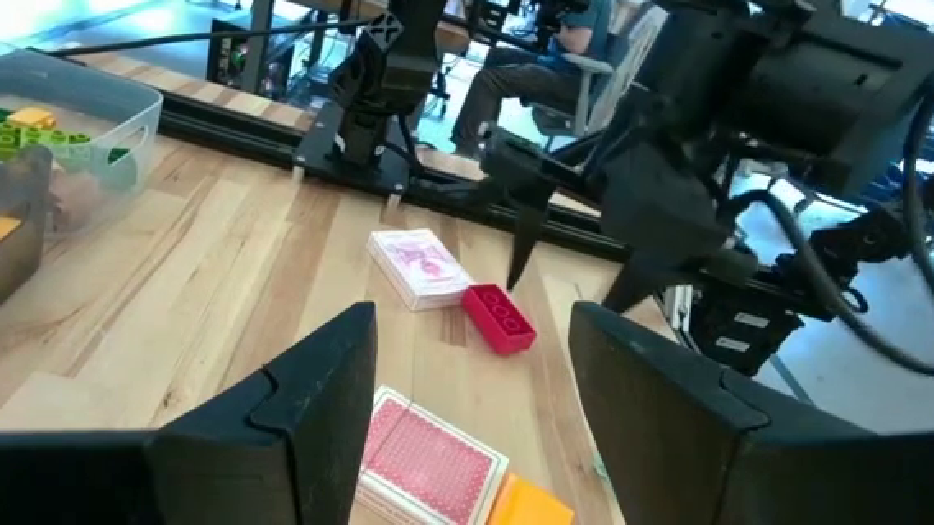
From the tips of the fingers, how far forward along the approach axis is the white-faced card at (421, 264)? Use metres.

0.339 m

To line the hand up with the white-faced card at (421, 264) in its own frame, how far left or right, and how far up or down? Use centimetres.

2.3 cm to the left, 13.1 cm down

